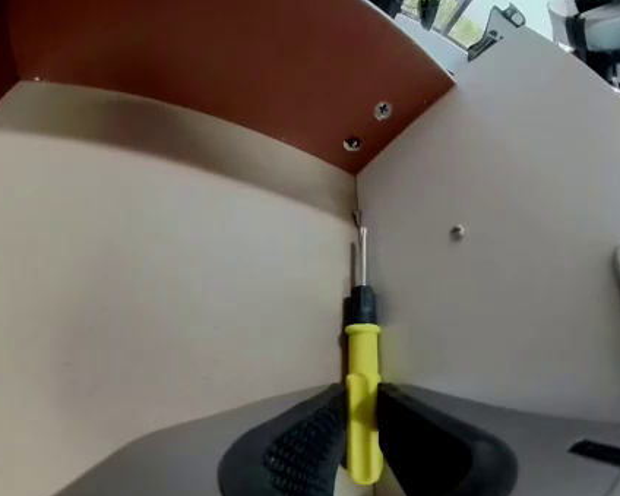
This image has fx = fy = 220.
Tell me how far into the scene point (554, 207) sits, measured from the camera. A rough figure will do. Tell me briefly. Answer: Point (554, 207) appears at a camera distance of 5 centimeters.
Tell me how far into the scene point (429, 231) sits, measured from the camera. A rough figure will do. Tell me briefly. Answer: Point (429, 231) appears at a camera distance of 9 centimeters.
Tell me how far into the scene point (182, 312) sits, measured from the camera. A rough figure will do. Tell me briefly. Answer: Point (182, 312) appears at a camera distance of 8 centimeters.
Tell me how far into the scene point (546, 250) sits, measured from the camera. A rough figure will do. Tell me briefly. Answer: Point (546, 250) appears at a camera distance of 5 centimeters.
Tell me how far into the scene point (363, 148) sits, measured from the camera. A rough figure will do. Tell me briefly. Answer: Point (363, 148) appears at a camera distance of 14 centimeters.
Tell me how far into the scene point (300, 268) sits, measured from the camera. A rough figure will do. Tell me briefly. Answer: Point (300, 268) appears at a camera distance of 11 centimeters.
